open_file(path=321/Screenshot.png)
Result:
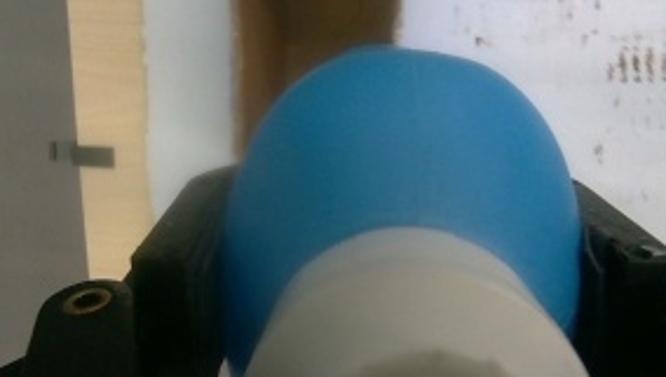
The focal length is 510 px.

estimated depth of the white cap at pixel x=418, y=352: 0.052m.
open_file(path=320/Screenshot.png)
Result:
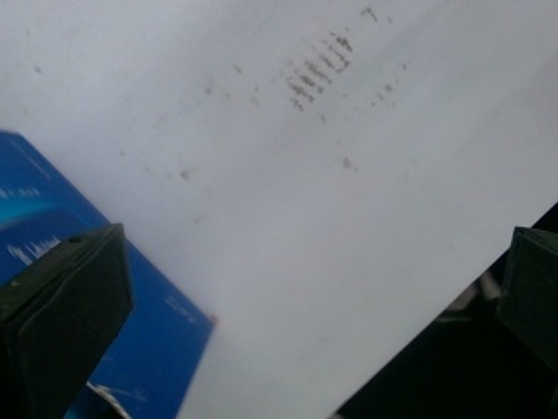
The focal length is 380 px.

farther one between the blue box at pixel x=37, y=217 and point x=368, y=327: Point x=368, y=327.
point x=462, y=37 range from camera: 0.333m.
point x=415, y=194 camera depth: 0.344m.
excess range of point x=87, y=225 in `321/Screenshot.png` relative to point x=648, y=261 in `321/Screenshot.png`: 0.457m.
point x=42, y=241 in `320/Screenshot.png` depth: 0.238m.
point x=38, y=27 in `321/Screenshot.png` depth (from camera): 1.128m.
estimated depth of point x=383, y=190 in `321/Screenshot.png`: 0.071m.
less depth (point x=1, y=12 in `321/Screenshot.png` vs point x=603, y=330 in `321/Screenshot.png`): Point x=603, y=330 in `321/Screenshot.png`.
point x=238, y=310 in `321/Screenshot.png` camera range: 0.078m.
